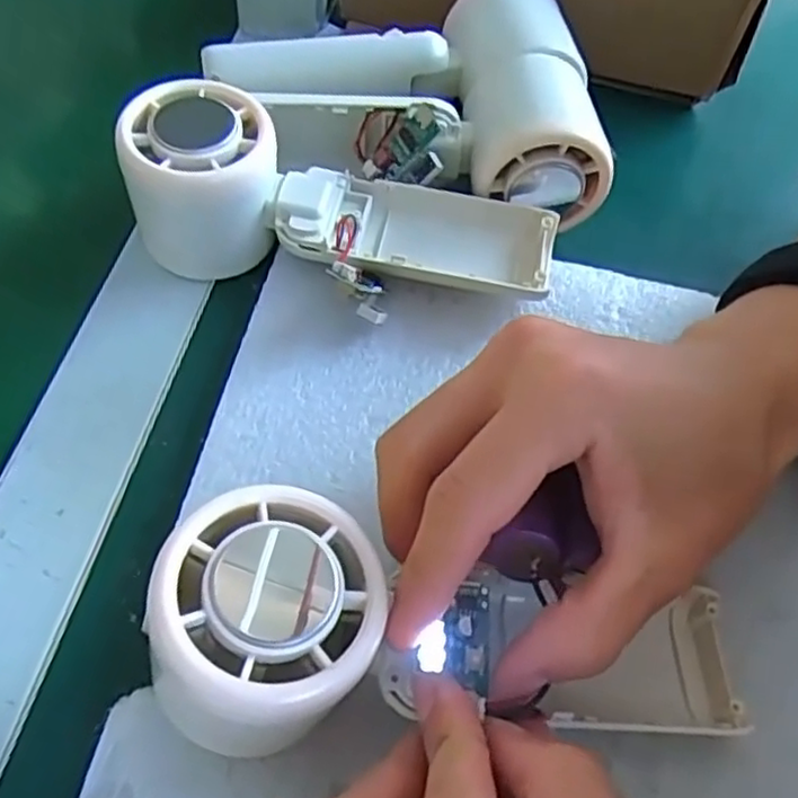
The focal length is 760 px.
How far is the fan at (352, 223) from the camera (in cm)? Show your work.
Endpoints: (116, 126), (548, 293)
Real size: about 17.5 cm
Apparent size = sqrt((548 - 116)^2 + (293 - 126)^2) = 463 px
Depth = focal length * real size / apparent size = 760 * 17.5 / 463 = 28.7 cm
